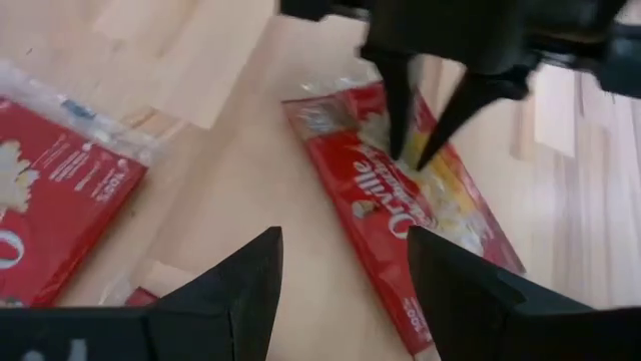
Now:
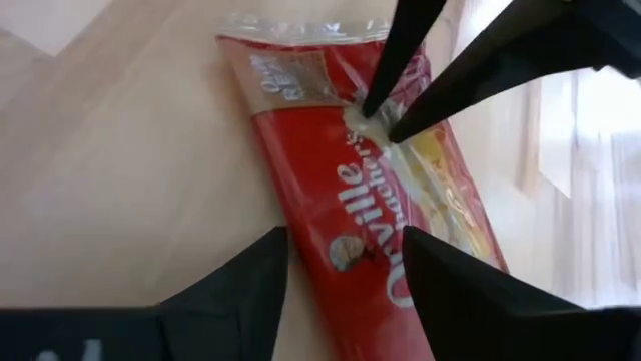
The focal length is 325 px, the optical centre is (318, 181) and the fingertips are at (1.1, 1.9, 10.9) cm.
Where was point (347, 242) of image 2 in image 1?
[363, 203]
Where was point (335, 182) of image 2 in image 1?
[352, 171]
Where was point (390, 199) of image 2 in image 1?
[390, 179]
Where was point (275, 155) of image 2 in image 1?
[320, 162]
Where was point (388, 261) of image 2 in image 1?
[389, 212]
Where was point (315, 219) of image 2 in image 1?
[342, 192]
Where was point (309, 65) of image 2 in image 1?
[335, 105]
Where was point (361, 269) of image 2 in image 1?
[372, 217]
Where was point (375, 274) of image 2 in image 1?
[381, 219]
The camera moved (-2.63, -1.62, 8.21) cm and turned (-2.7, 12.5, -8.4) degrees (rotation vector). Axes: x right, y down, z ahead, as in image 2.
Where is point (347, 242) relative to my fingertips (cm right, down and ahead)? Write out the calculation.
In image 1: (363, 203)
Lens distortion: small
Corrected for the turn = (363, 203) rotated by (2.7, -12.5, 8.4) degrees = (289, 189)
Parallax in x = 289 − 347 = -58 px
Pixels from centre = 289 − 318 = -29 px
Depth = (focal length × move right − pixels from centre × move ahead) / parallax = (325 × (-2.63) − (-29) × 8.21) / (-58) = (-854.75 − (-238.09)) / (-58) = -616.66 / (-58) = 10.6 cm
Right of the camera = (x − centre x) × depth / focal length = (347 − 318) × 10.6 / 325 = 0.9 cm
Down from the camera = (y − centre y) × depth / focal length = (242 − 181) × 10.6 / 325 = 2.0 cm
From the fingertips = (right, down, depth) − fingertips = (0.9, 2.0, 10.6) − (1.1, 1.9, 10.9) = (-0.2, 0.1, -0.3) cm
Between the fingers? yes
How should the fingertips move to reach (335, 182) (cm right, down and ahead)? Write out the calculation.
In image 1: (352, 171)
Lens distortion: small
Corrected for the turn = (352, 171) rotated by (2.7, -12.5, 8.4) degrees = (283, 155)
Parallax in x = 283 − 335 = -52 px
Pixels from centre = 283 − 318 = -35 px
Depth = (focal length × move right − pixels from centre × move ahead) / parallax = (325 × (-2.63) − (-35) × 8.21) / (-52) = (-854.75 − (-287.35)) / (-52) = -567.4 / (-52) = 10.9 cm
Right of the camera = (x − centre x) × depth / focal length = (335 − 318) × 10.9 / 325 = 0.6 cm
Down from the camera = (y − centre y) × depth / focal length = (182 − 181) × 10.9 / 325 = 0.0 cm
From the fingertips = (right, down, depth) − fingertips = (0.6, 0.0, 10.9) − (1.1, 1.9, 10.9) = (-0.5, -1.9, 0.0) cm
Between the fingers? maybe
